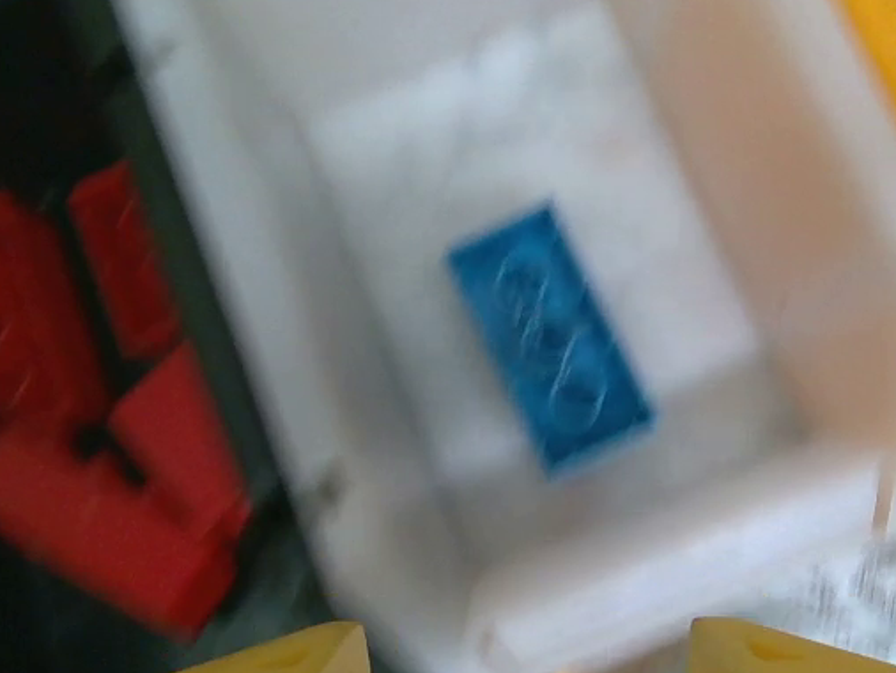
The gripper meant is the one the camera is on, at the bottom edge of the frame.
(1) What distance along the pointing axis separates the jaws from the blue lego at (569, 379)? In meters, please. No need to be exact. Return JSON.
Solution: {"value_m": 0.09}
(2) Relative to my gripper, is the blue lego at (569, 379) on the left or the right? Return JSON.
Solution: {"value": "right"}
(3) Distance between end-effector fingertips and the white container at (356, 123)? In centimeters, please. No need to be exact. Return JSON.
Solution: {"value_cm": 17}
